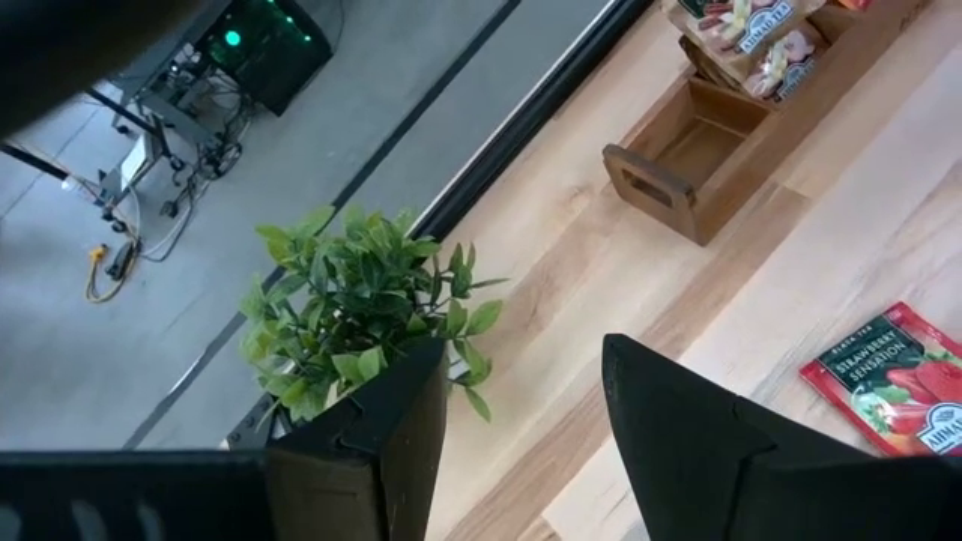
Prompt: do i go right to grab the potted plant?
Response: no

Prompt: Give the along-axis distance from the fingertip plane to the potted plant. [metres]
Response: ~0.179 m

